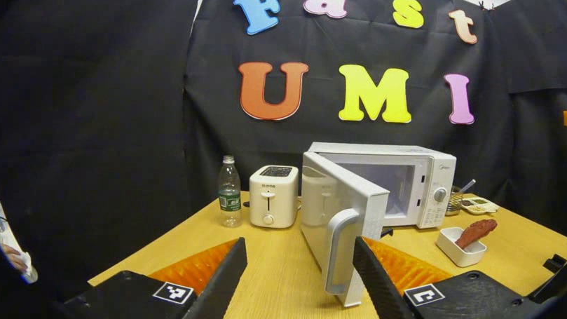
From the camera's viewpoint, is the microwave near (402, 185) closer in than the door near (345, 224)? no
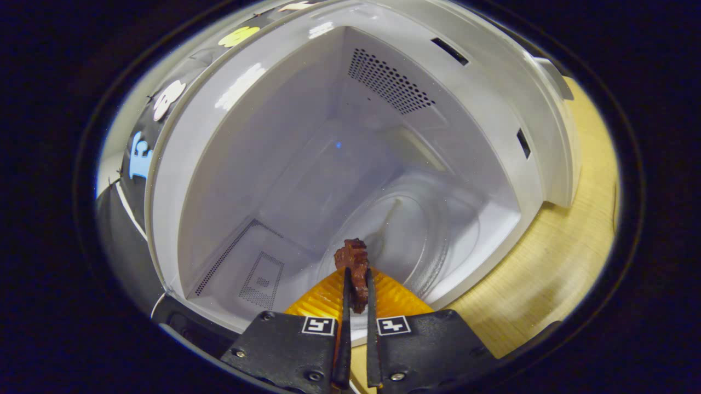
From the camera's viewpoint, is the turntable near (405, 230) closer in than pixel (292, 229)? yes
